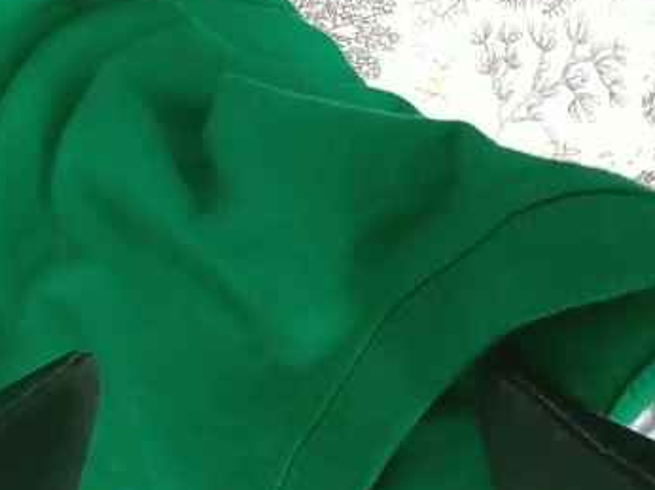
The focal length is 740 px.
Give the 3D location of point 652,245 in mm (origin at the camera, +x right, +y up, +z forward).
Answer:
(45, 0, 103)

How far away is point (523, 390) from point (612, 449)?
3.0 cm

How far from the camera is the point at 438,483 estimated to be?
5.55 inches

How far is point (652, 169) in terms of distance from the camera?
40.2cm

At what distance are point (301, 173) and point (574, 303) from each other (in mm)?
73

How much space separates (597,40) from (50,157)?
0.933ft

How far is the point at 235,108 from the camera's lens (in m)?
0.19

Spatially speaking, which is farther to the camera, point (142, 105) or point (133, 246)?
point (142, 105)

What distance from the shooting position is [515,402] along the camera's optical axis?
0.428 ft

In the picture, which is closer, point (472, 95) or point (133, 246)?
point (133, 246)

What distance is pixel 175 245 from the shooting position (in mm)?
186

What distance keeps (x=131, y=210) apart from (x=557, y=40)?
10.02 inches

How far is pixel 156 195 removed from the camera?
0.20m

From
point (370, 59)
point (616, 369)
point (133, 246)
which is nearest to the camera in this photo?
point (616, 369)

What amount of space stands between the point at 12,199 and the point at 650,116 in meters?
0.33

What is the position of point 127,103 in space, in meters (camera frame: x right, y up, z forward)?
(-0.060, 0.042, 0.219)

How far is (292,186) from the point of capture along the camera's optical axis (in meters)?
0.16

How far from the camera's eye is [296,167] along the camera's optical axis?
0.17 m

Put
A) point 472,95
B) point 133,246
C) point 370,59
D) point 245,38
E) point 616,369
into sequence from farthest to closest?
point 472,95 > point 370,59 > point 245,38 > point 133,246 > point 616,369

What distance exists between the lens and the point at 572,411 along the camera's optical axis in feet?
0.38

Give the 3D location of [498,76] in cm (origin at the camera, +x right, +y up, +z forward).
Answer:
(8.0, 7.9, 35.4)
